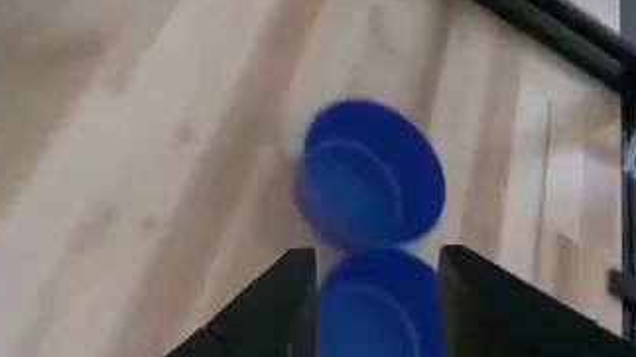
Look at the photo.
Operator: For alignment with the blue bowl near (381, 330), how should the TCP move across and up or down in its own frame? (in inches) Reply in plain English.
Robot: Aligning the claw with the blue bowl near (381, 330) in the gripper's frame takes 1.2 in to the right and 8.5 in down.
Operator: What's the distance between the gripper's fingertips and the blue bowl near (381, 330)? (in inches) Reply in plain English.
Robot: The gap from the gripper tips to the blue bowl near (381, 330) is around 14.6 in.
